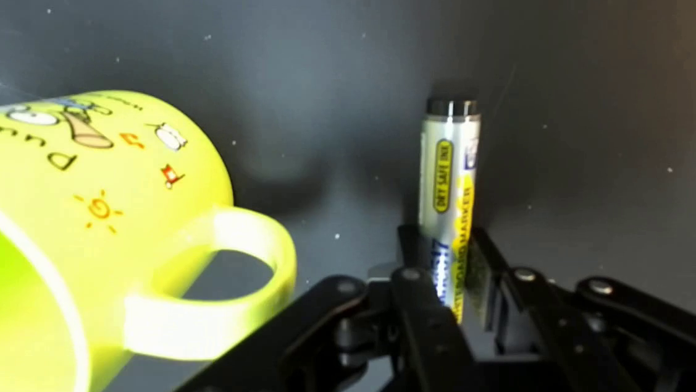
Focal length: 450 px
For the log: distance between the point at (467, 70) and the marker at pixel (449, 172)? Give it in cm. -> 4 cm
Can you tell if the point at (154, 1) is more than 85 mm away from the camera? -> Yes
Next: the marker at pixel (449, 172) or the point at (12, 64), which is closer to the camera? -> The marker at pixel (449, 172)
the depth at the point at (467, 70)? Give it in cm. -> 16 cm
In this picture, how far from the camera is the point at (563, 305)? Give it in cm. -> 10 cm
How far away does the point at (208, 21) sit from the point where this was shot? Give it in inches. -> 6 in
